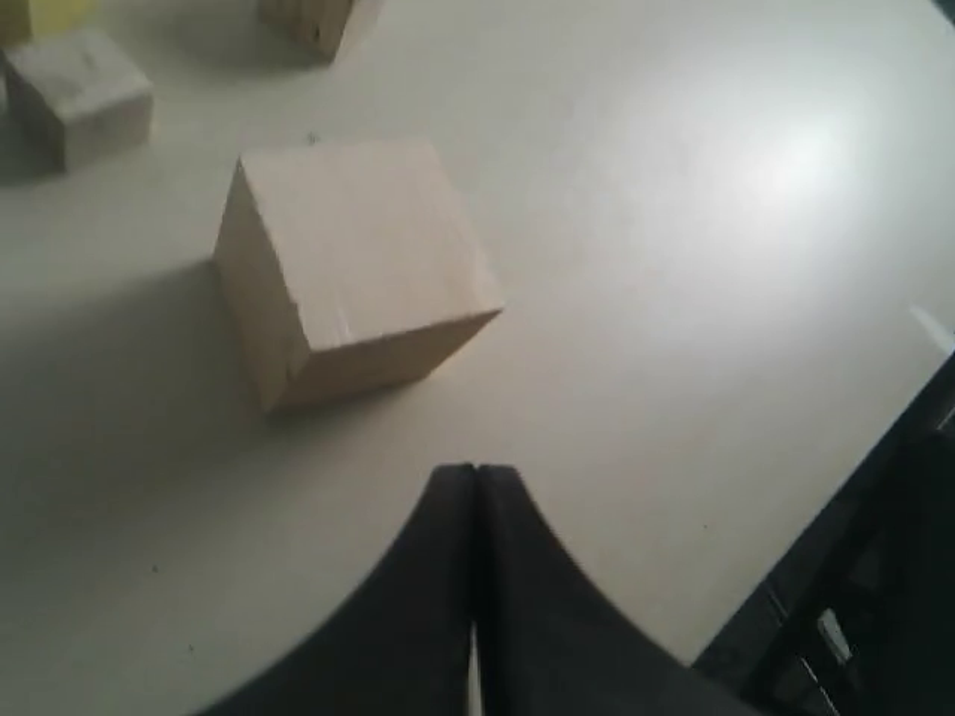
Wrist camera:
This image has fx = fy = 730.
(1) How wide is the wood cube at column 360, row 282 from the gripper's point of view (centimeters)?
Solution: ~10.7 cm
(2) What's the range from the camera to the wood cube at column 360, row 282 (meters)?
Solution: ~0.251 m
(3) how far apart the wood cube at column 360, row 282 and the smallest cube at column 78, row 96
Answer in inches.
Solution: ~5.6 in
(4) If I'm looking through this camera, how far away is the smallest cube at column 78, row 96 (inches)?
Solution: ~11.4 in
